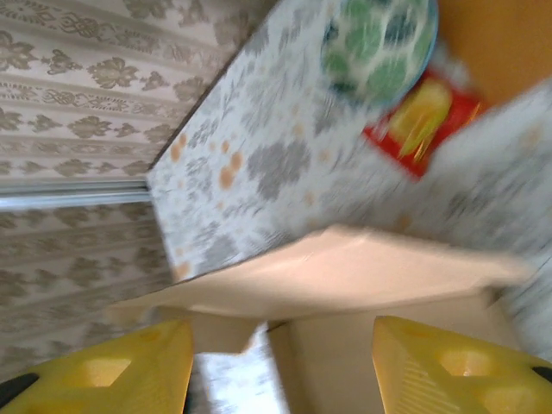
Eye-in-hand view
The red snack packet, when compared with the paper box at <321, 289> in the photo, sits on the right.
The answer for where the leaf-patterned bowl at <378, 42> is vertically in the image relative to the paper box at <321, 289> is up.
Toward the red snack packet, the paper box at <321, 289> must move in the image in this vertical direction: up.
From the leaf-patterned bowl at <378, 42>, the jaws are off to the left as seen in the photo.
